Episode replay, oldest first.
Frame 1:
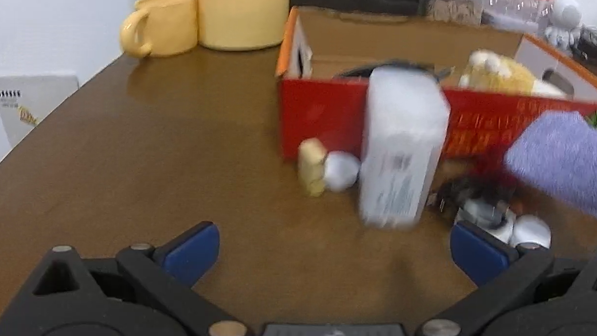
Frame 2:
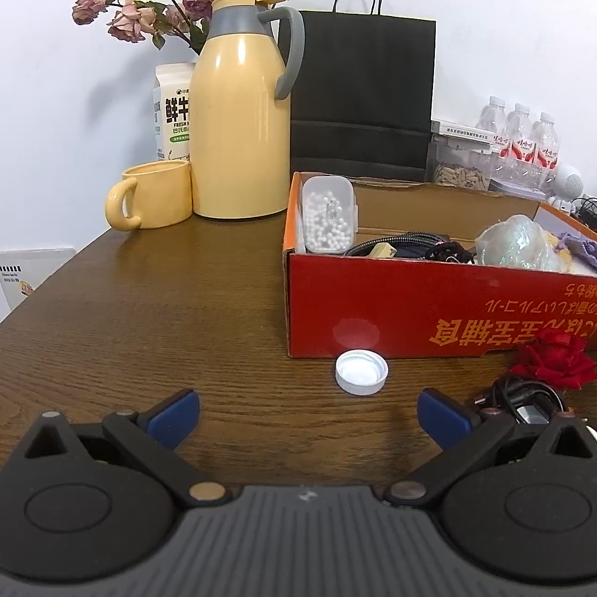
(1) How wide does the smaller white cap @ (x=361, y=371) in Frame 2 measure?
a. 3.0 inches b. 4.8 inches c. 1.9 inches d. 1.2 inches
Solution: d
